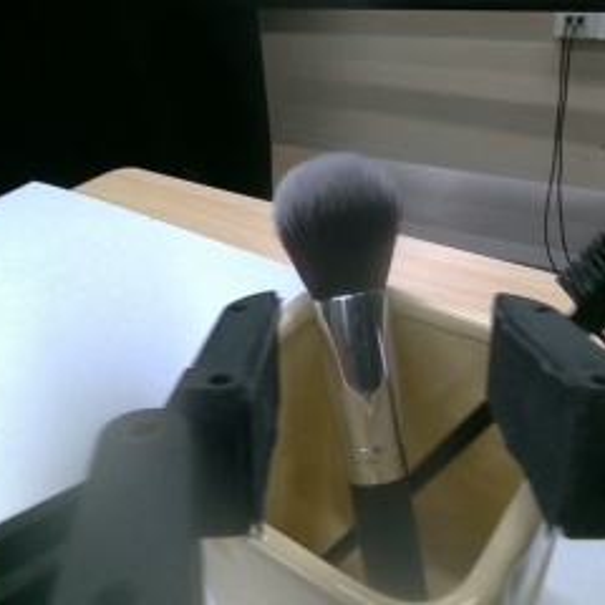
How wide do my fingers need to spread to hold the thin dark brush at pixel (336, 195) in centimeters?

approx. 3.2 centimetres

Say the depth of the thin dark brush at pixel (336, 195). Answer in centimeters.

approx. 14.0 centimetres

